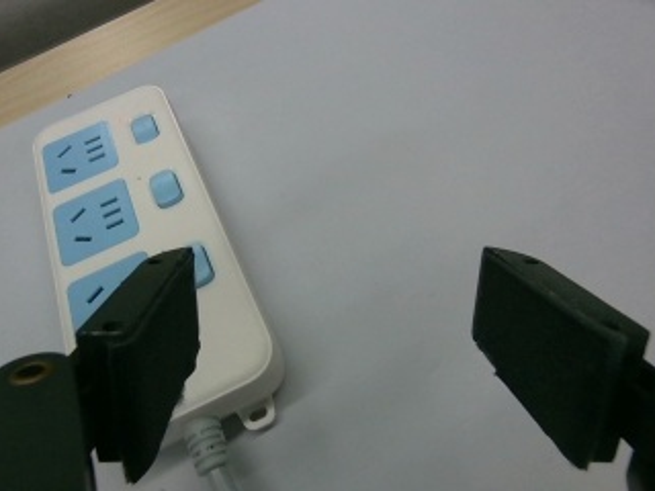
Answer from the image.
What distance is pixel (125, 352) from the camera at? Close to 2.6 inches.
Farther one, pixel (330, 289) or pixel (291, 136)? That would be pixel (291, 136).
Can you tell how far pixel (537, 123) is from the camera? That's 9.0 inches.
